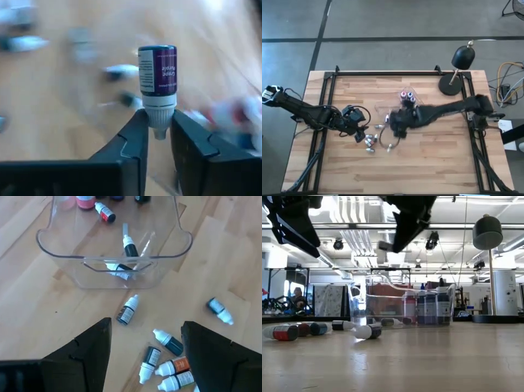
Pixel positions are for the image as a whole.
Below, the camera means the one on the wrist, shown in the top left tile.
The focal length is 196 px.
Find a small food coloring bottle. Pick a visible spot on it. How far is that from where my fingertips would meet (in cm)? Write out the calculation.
Where the fingertips would meet: pixel (163, 120), depth ≈ 10.9 cm
Small food coloring bottle: pixel (157, 70), depth ≈ 9.1 cm
Ahead = object depth - fingertip depth = 9.1 - 10.9 = -1.8 cm
Right of the fingertips ≈ -0.4 cm
Down from the fingertips ≈ -2.6 cm
Total distance = sqrt(ahead^2 + right^2 + down^2) = sqrt((-1.8)^2 + (-0.4)^2 + (-2.6)^2) = 3.2 cm
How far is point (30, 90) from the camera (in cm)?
23.0
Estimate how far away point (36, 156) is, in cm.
22.1
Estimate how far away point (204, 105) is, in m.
0.31
